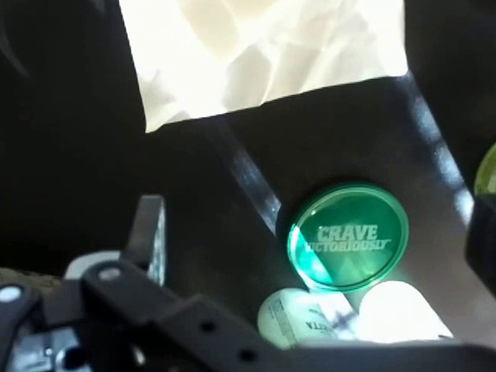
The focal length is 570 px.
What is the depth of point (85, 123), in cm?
34.1
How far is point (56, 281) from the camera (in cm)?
37.3
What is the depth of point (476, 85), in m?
0.37
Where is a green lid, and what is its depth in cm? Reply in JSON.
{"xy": [349, 232], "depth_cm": 39.6}
